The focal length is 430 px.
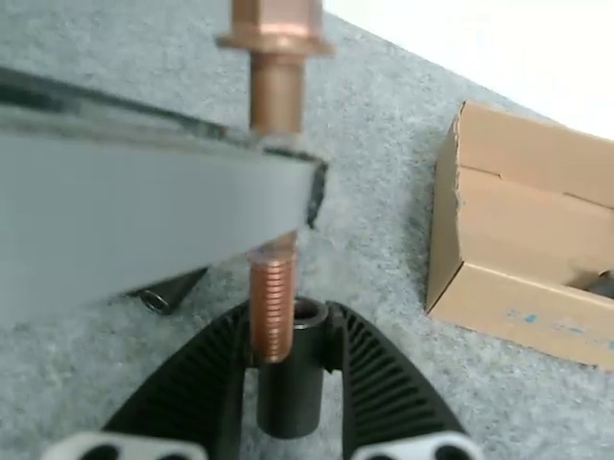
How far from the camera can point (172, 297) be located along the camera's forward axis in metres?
0.211

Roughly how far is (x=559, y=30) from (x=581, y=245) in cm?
20.0

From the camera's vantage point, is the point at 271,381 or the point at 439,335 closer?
the point at 271,381

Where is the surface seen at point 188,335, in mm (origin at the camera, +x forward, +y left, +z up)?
(208, 62, -51)

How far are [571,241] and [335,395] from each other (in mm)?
206

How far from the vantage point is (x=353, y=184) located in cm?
30.3

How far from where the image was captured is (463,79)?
444 millimetres

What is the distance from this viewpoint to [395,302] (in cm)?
24.2

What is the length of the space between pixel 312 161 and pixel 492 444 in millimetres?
182

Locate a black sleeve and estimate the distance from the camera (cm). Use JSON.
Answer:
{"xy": [290, 389], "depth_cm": 11.9}

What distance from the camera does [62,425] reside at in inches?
6.83

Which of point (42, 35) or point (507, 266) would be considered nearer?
point (507, 266)

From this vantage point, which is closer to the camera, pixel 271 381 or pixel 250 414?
pixel 271 381

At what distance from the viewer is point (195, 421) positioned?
7.8 cm

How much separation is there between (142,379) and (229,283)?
0.063m

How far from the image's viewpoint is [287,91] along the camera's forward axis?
7.8 cm

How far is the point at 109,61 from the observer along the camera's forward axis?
35.1cm

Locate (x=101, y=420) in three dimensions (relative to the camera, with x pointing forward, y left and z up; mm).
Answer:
(177, 88, -78)
